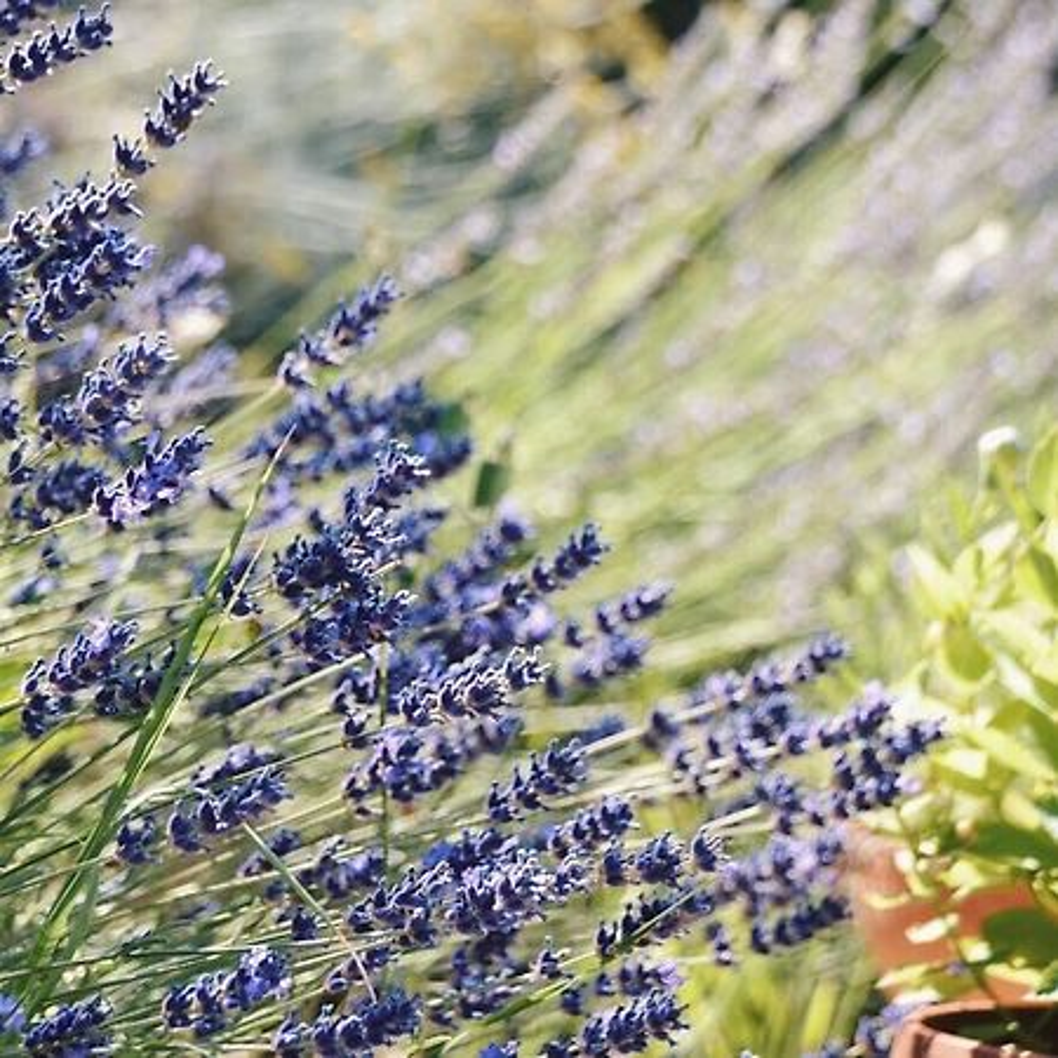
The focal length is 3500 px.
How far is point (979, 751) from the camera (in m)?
1.343
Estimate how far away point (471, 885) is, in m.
1.124
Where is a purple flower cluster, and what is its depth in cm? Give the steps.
Position in the image: (226, 993)
Endpoints: (165, 1021), (288, 965)
Span in the image = sqrt((288 - 165)**2 + (1021 - 965)**2) = 135 px
Real span ~ 4.2 cm
Depth = focal length * real span / span in the image = 3500 * 4.2 / 135 = 108.9 cm
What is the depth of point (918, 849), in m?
1.347
